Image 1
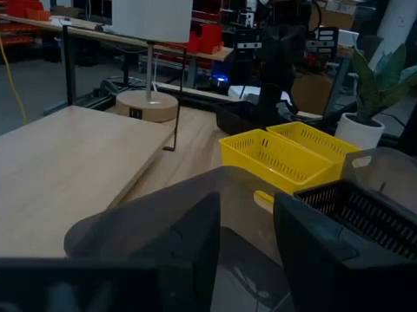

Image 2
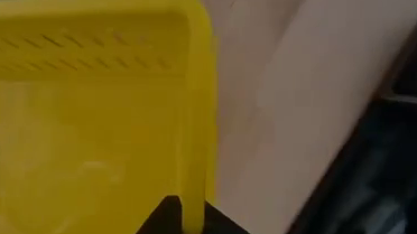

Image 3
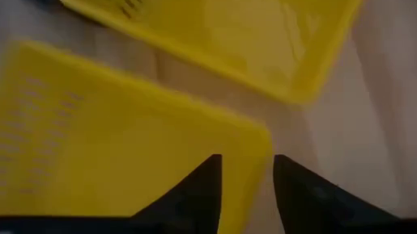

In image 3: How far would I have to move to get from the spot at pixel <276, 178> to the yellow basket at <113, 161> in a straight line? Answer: 12.3 centimetres.
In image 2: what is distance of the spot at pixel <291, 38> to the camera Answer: 20.5 centimetres.
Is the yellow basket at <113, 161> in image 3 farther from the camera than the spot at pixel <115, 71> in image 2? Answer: Yes.
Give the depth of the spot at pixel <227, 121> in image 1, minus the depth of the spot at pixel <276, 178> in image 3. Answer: 52.5 centimetres.
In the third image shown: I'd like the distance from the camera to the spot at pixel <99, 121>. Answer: 18.9 centimetres.
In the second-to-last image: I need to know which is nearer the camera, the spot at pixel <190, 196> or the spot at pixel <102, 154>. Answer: The spot at pixel <190, 196>.
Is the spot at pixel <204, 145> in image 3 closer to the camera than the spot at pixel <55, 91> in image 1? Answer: Yes.
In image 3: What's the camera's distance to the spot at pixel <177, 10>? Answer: 19.8 centimetres.
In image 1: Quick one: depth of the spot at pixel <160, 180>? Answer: 43.0 centimetres.
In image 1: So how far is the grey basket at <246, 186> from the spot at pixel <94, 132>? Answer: 26.0 centimetres.
